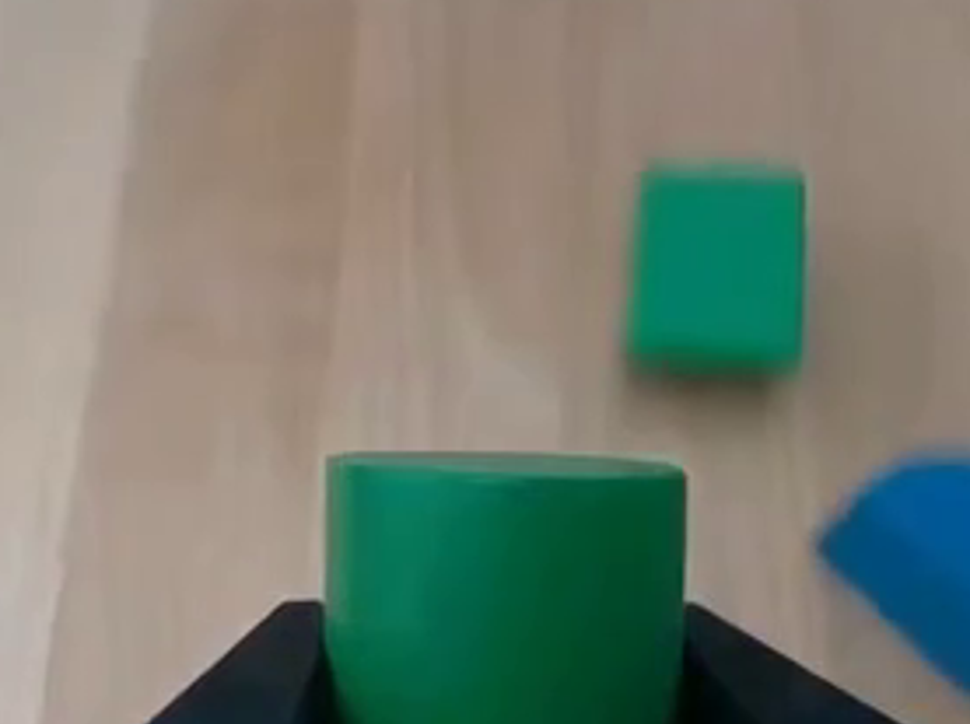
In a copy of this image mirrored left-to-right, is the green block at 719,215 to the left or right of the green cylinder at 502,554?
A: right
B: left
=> B: left
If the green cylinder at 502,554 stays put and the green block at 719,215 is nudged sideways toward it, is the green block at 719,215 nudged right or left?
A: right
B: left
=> B: left
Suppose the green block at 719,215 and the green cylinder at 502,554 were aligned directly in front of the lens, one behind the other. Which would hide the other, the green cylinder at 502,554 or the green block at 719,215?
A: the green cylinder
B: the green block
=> A: the green cylinder
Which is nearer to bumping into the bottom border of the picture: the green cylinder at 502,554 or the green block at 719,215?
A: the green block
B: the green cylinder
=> B: the green cylinder
